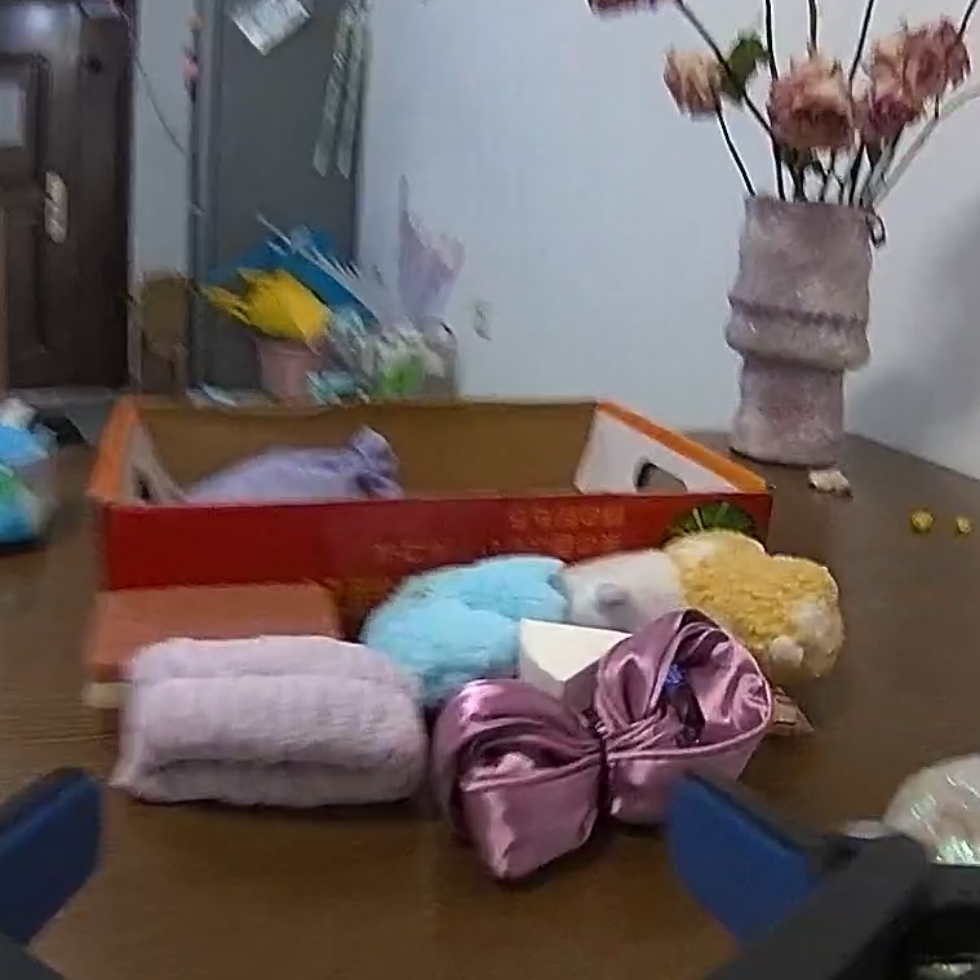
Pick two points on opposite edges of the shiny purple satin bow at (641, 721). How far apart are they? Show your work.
Physical span ≈ 11.1 cm
Edge pixels: (441, 803), (762, 672)
Apparent span = √((762 - 441)² + (803 - 672)²) = 347 px
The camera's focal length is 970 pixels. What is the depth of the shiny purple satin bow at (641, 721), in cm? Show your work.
Distance = focal length × physical span / apparent span = 970 × 11.1 / 347 = 31.0 cm
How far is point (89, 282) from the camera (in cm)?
453.7
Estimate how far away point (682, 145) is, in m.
1.291
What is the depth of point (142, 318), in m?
4.353
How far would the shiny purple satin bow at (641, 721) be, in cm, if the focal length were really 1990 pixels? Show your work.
Distance = focal length × physical span / apparent span = 1990 × 11.1 / 347 = 63.7 cm
